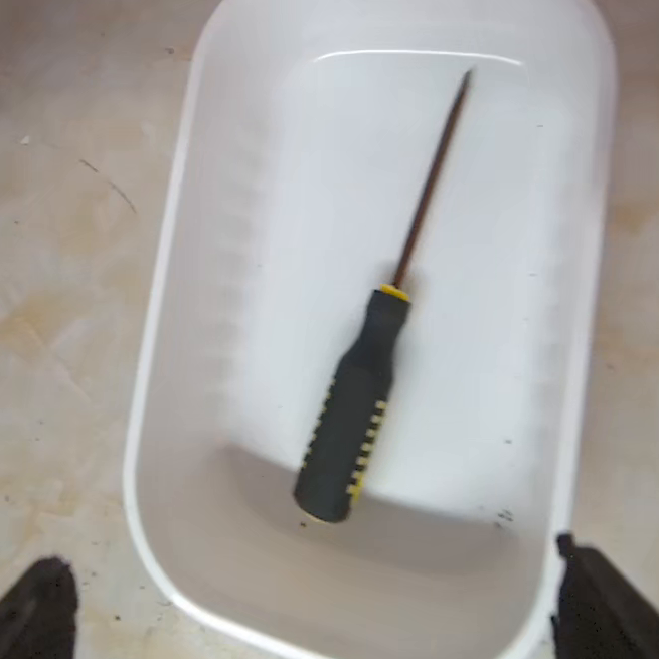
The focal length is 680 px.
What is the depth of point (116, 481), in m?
0.343
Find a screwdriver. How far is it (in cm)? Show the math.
Position in the image: (365, 371)
Edge pixels: (317, 518), (466, 72)
Span in the image = √((466 - 317)² + (518 - 72)²) = 470 px
True span ≈ 19.1 cm
Distance from the camera = focal length × true span / span in the image = 680 × 19.1 / 470 = 27.6 cm
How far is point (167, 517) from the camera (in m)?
0.275
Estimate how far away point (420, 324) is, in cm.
30.0
